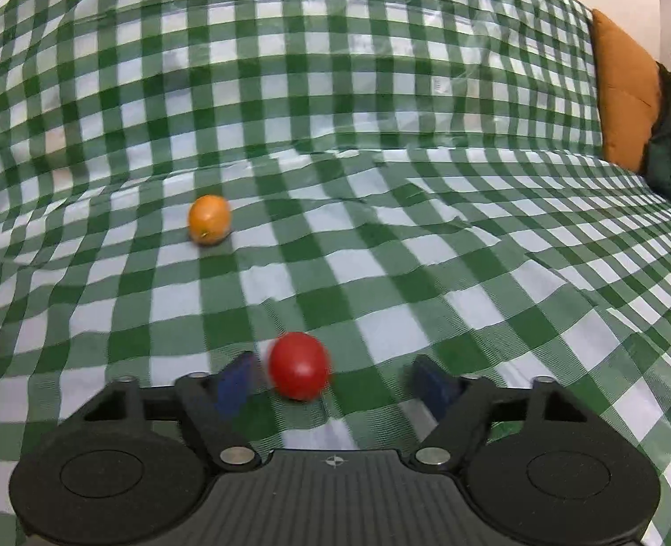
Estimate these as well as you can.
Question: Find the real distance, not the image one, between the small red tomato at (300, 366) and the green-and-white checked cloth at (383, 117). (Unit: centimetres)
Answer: around 39.7 cm

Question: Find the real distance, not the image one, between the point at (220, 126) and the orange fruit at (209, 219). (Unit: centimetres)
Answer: around 20.8 cm

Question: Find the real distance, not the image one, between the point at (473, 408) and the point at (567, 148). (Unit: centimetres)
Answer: around 71.1 cm

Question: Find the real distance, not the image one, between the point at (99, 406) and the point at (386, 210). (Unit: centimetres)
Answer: around 25.7 cm

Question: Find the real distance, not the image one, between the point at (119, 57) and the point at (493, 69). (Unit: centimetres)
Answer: around 55.2 cm

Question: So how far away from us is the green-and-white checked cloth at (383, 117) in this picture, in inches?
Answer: around 16.6 in

